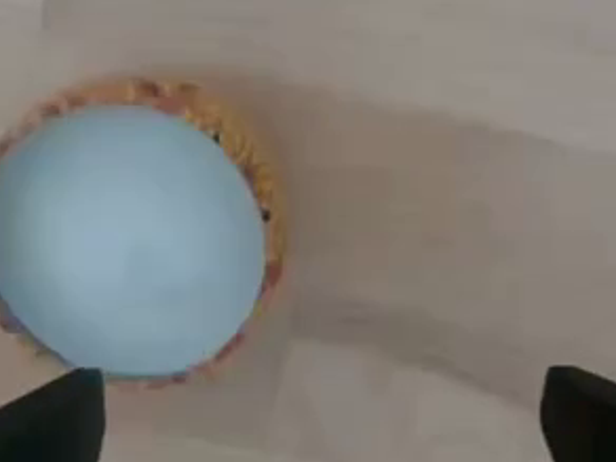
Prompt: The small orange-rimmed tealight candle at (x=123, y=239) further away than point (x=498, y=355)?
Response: no

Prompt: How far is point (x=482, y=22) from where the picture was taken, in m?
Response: about 0.157 meters

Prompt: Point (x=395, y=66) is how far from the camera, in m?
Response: about 0.158 meters

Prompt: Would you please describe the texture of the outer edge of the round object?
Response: Its outer edge looks bumpy and uneven, with mottled colouring and a few dark specks.

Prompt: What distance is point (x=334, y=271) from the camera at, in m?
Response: about 0.169 meters

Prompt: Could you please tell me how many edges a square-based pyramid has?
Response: Eight edges

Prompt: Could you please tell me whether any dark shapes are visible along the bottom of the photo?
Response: Yes, there are dark shapes at both bottom corners.

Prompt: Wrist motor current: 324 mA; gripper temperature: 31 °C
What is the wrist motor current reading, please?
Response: 324 mA

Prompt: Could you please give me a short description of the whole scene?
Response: A round object sits on the left side of a pale, wood-like surface, and the rest of the surface is mostly empty. The object has a smooth, light blue face surrounded by an orange-brown rim. The view is a little blurry, and dark gripper tips show near the bottom.

